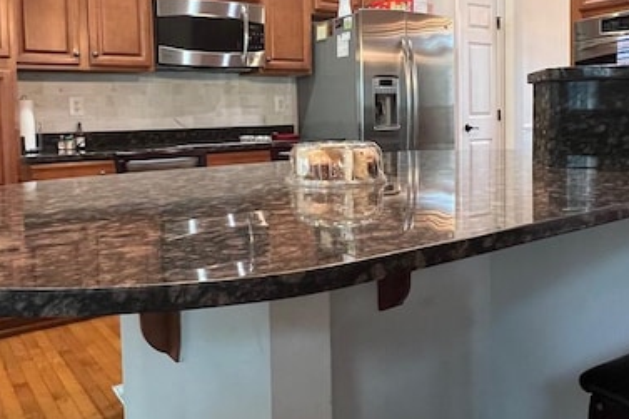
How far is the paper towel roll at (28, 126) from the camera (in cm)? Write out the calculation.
Edges: (25, 98), (28, 153)
True size ≈ 31.2 cm
Size in the image = √((28 − 25)² + (153 − 98)²) = 55 px
Focal length ≈ 570 px
Depth = focal length × true size / size in the image = 570 × 31.2 / 55 = 323.3 cm
